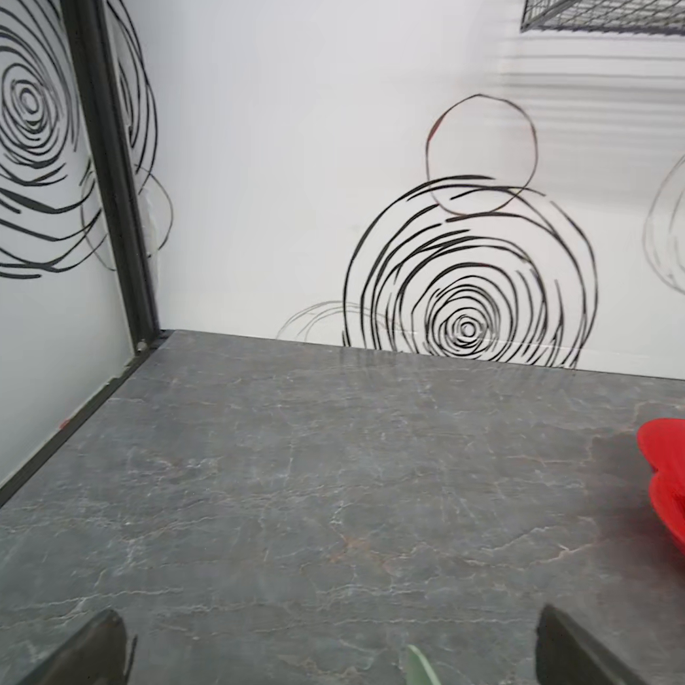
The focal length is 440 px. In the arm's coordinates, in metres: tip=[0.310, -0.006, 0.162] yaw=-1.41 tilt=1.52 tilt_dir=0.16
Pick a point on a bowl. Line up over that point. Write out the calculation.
Bowl: at (674, 449)
Spot straight below the gripper: below the image
Offset right in the image ~ 0.280 m
Offset up in the image ~ 0.223 m
Image right, in the arm's axes = (cos(yaw), sin(yaw)) = (cos(-1.41), sin(-1.41)) = (0.160, -0.987)
Image up, in the arm's axes = (-sin(yaw), cos(yaw)) = (0.987, 0.160)
Move = offset right * image right + offset up * image up = 0.280 * (0.160, -0.987) + 0.223 * (0.987, 0.160) = (0.265, -0.241) m
Target = tip + move = (0.310, -0.006) + (0.265, -0.241) = (0.575, -0.247) m
Distance to move = sqrt(0.265**2 + (-0.241)**2) = 0.358 m
Lined up to begin with (within 0.02 m)? 0.358 >= 0.02, so no
